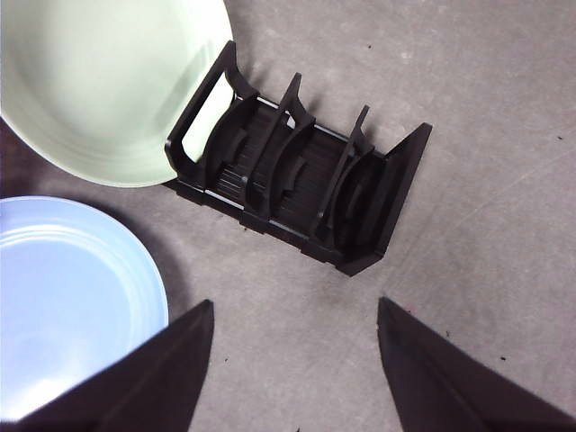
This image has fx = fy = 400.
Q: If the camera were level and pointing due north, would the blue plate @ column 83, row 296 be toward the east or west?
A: west
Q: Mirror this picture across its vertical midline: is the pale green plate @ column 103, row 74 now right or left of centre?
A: right
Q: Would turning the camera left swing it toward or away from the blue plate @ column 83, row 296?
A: toward
